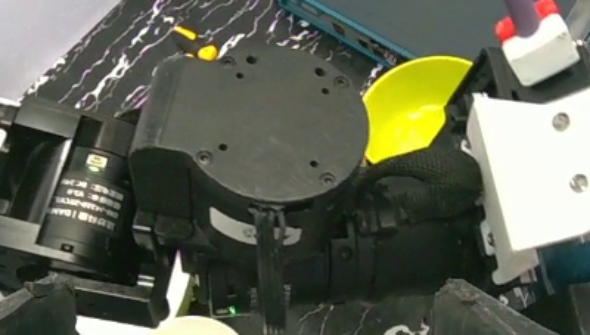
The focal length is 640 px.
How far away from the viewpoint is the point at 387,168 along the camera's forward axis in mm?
250

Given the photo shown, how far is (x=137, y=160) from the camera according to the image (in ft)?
0.64

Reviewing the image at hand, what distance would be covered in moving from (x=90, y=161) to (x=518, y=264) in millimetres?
163

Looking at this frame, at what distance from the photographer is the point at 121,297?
239 mm

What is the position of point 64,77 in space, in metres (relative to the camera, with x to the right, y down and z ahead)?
(-0.286, -0.111, 0.795)

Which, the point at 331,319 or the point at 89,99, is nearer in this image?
the point at 331,319

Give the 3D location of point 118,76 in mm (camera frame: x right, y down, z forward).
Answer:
(-209, -107, 763)

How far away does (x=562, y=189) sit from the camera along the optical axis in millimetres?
188

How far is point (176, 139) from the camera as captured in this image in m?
0.19

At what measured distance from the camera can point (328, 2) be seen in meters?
0.65

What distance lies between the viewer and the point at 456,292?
5.26 inches

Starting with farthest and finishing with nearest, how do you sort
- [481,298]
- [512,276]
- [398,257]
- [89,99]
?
[89,99] → [398,257] → [512,276] → [481,298]

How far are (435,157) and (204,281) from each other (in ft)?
0.33

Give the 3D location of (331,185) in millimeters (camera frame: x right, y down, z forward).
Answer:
(10, 5, 184)

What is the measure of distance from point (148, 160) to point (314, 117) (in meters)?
0.05

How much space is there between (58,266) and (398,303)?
32.2 centimetres

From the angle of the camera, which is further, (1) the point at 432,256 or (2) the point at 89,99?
(2) the point at 89,99

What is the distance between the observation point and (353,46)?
65.9cm

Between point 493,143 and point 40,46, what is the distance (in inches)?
28.23

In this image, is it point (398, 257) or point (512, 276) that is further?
point (398, 257)

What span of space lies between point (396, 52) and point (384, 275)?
37.5 centimetres

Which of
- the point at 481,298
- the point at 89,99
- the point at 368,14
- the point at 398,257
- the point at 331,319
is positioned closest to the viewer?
the point at 481,298

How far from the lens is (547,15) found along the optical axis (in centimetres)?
18.7
